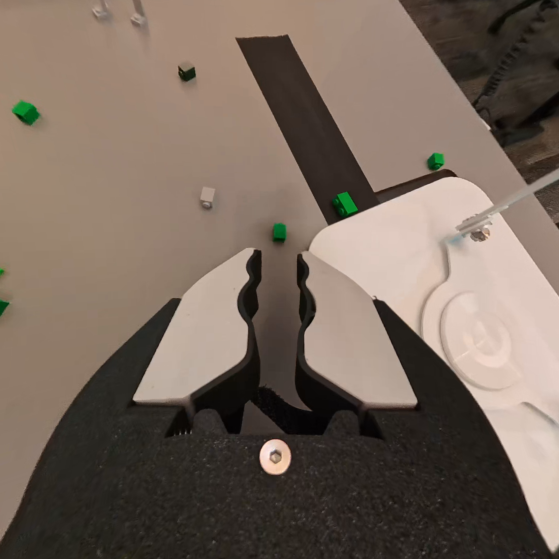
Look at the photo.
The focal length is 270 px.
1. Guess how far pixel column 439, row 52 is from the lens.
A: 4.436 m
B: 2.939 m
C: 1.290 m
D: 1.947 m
C
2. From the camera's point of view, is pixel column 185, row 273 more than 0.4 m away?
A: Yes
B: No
B
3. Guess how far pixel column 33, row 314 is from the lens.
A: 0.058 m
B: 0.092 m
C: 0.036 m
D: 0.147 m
D
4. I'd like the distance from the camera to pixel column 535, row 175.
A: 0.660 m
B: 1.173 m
B
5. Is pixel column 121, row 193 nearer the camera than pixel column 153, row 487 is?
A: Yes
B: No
B
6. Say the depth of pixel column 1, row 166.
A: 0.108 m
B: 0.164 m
B
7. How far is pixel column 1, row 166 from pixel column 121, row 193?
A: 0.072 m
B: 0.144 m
A
